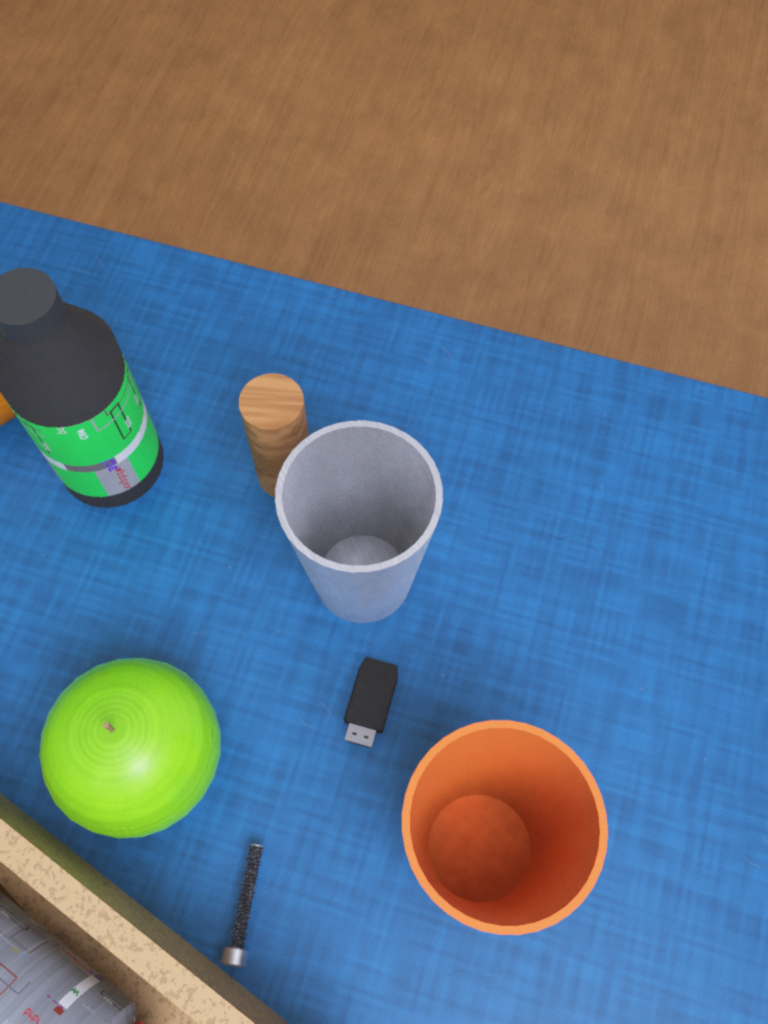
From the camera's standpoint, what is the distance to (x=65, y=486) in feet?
1.776

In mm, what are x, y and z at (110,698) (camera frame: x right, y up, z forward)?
(-120, -82, 427)

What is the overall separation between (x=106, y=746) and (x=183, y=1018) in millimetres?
133

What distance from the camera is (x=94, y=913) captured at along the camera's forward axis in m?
0.390

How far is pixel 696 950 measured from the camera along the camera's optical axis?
0.454m

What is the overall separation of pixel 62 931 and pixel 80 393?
0.824 feet

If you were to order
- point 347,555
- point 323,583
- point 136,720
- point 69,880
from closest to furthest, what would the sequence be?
point 69,880, point 136,720, point 323,583, point 347,555

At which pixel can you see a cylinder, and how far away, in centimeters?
(272,424), 47.5 centimeters

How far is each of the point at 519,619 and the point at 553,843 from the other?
12.6 cm

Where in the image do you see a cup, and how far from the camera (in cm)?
[359, 514], 51.5 cm

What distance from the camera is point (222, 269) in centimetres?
61.3

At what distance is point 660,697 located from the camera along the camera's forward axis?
1.649ft

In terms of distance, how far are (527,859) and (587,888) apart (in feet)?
0.347

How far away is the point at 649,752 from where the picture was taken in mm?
491

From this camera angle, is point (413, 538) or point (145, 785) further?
point (413, 538)

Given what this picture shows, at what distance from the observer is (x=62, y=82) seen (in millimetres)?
1524

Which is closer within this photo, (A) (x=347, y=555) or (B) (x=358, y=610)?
(B) (x=358, y=610)

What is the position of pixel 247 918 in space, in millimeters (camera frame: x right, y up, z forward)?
(-63, -189, 451)

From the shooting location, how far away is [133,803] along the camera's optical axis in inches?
16.49
